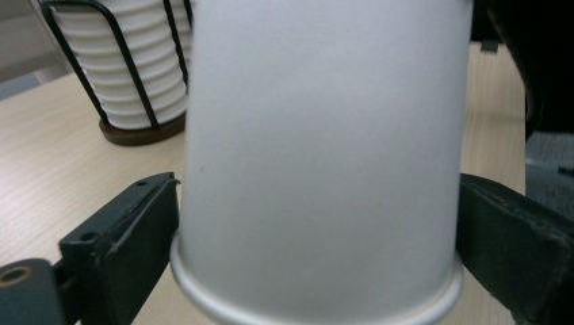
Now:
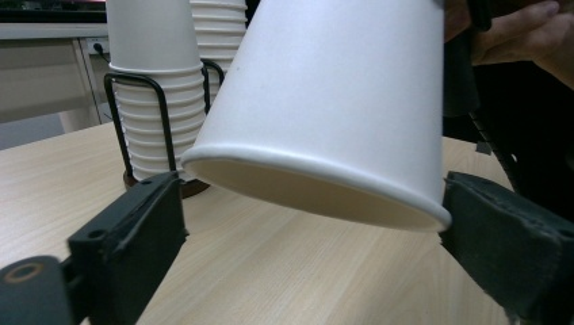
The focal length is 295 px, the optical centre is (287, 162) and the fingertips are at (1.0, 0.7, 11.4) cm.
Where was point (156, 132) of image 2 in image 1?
[118, 67]
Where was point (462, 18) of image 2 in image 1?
out of view
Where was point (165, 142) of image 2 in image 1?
[132, 79]
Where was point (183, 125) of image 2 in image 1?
[148, 56]
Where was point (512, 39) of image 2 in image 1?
out of view
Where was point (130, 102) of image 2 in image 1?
[79, 34]
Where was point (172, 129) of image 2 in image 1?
[136, 62]
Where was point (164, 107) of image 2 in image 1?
[120, 36]
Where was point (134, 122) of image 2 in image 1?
[91, 59]
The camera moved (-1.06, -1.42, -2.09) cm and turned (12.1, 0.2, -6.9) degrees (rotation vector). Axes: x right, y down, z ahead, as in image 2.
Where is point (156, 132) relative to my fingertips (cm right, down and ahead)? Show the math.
Match in image 1: (118, 67)
Lens distortion: small
Corrected for the turn = (118, 67) rotated by (-12.1, -0.2, 6.9) degrees = (134, 114)
Shift in x = 134 - 156 = -22 px
Pixels from centre = 134 - 287 = -153 px
Depth = (focal length · move right - pixels from centre · move ahead) / shift = (295 · (-1.06) - (-153) · (-2.09)) / (-22) = (-312.7 - 319.77) / (-22) = -632.47 / (-22) = 28.7 cm
Right of the camera = (x - centre x) · depth / focal length = (156 - 287) · 28.7 / 295 = -12.7 cm
Down from the camera = (y - centre y) · depth / focal length = (132 - 162) · 28.7 / 295 = -2.9 cm
From the fingertips = (right, down, depth) - fingertips = (-12.7, -2.9, 28.7) - (1.0, 0.7, 11.4) = (-13.7, -3.6, 17.3) cm
Would the fingertips close on that exact spot? no
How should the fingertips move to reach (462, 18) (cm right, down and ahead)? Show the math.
Match in image 1: out of view, so can't triangulate
Depth ≈ 15.9 cm
Right of the camera ≈ 9.6 cm
Down from the camera ≈ -7.9 cm
From the fingertips = (right, down, depth) - fingertips = (9.6, -7.9, 15.9) - (1.0, 0.7, 11.4) = (8.6, -8.6, 4.5) cm
Would the fingertips close on that exact spot? no
